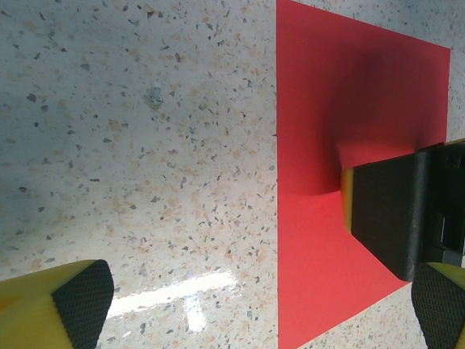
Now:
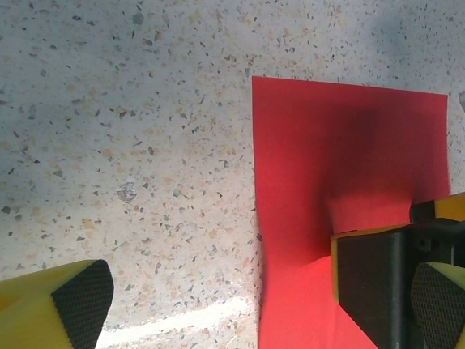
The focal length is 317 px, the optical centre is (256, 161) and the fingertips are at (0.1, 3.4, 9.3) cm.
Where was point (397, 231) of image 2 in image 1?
[423, 150]
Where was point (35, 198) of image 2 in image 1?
[61, 90]
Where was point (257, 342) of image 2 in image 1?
[276, 272]
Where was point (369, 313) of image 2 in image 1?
[384, 239]
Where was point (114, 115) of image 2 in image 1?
[142, 13]
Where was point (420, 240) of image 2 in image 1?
[448, 157]
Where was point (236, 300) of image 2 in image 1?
[257, 226]
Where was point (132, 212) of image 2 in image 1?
[159, 120]
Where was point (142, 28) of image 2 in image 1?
out of view
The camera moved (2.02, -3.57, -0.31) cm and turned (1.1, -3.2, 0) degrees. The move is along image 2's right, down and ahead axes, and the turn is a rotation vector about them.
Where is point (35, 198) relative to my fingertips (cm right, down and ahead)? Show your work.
In image 1: (61, 90)
Lens distortion: small
Corrected for the turn = (61, 90) rotated by (-1.1, 3.2, 0) degrees = (85, 99)
Disparity in y = 99 - 198 = -99 px
Pixels from centre = 99 - 161 = -62 px
Depth = (focal length * move down - pixels from centre * move ahead) / disparity = (317 * (-3.57) - (-62) * (-0.31)) / (-99) = (-1131.69 - 19.22) / (-99) = -1150.91 / (-99) = 11.6 cm
Right of the camera = (x - centre x) * depth / focal length = (35 - 256) * 11.6 / 317 = -8.1 cm
Down from the camera = (y - centre y) * depth / focal length = (198 - 161) * 11.6 / 317 = 1.4 cm
Offset = (right, down, depth) - fingertips = (-8.1, 1.4, 11.6) - (0.1, 3.4, 9.3) = (-8.2, -2.0, 2.3) cm
Is that point where the fingertips would close? no
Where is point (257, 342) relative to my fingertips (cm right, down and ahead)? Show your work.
In image 1: (276, 272)
Lens distortion: small
Corrected for the turn = (276, 272) rotated by (-1.1, 3.2, 0) degrees = (294, 279)
Disparity in y = 279 - 342 = -63 px
Pixels from centre = 279 - 161 = 118 px
Depth = (focal length * move down - pixels from centre * move ahead) / disparity = (317 * (-3.57) - 118 * (-0.31)) / (-63) = (-1131.69 - (-36.58)) / (-63) = -1095.11 / (-63) = 17.4 cm
Right of the camera = (x - centre x) * depth / focal length = (257 - 256) * 17.4 / 317 = 0.1 cm
Down from the camera = (y - centre y) * depth / focal length = (342 - 161) * 17.4 / 317 = 9.9 cm
Offset = (right, down, depth) - fingertips = (0.1, 9.9, 17.4) - (0.1, 3.4, 9.3) = (0.0, 6.5, 8.1) cm
Is that point where the fingertips would close? no
